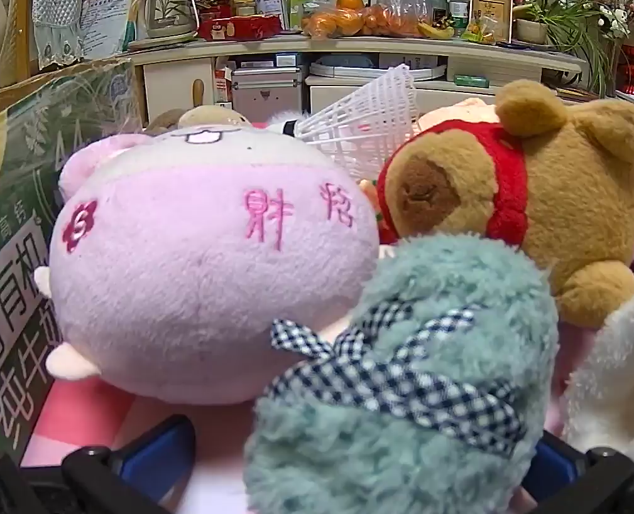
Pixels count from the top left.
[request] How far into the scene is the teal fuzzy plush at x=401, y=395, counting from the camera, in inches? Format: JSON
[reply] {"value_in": 3.1}
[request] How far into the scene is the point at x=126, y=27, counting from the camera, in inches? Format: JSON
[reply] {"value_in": 55.9}
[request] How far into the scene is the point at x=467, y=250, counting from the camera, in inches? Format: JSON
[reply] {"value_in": 3.8}
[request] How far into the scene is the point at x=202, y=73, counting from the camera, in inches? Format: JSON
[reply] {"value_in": 51.2}
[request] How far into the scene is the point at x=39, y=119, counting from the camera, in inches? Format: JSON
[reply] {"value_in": 6.3}
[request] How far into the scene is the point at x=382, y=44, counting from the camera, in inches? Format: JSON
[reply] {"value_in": 46.6}
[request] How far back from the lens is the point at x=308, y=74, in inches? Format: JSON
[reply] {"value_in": 50.9}
